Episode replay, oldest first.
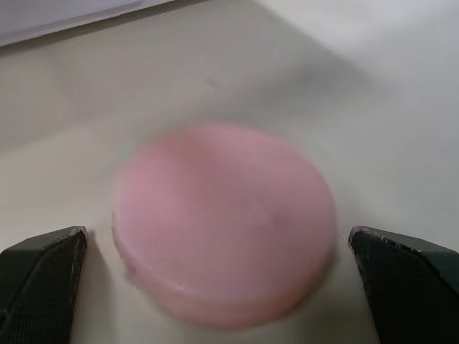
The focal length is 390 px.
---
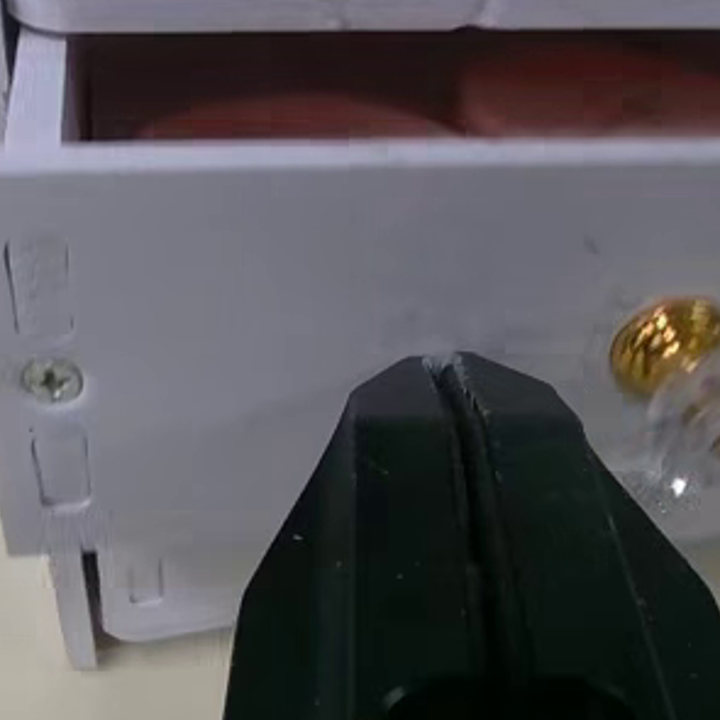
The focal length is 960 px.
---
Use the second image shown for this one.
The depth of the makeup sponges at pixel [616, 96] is 15.9cm.
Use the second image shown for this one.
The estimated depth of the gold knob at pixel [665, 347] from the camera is 10.9cm.
